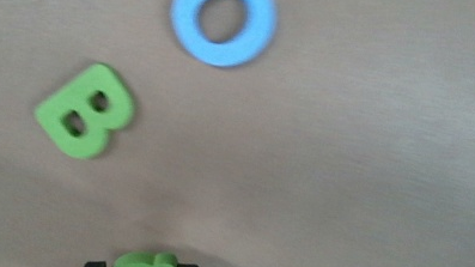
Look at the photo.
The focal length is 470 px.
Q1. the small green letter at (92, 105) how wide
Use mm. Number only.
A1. 31

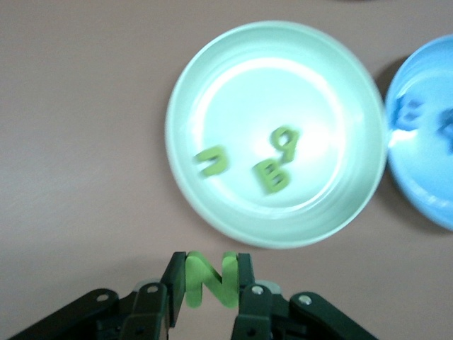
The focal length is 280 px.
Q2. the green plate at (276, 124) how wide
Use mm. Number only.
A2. 200

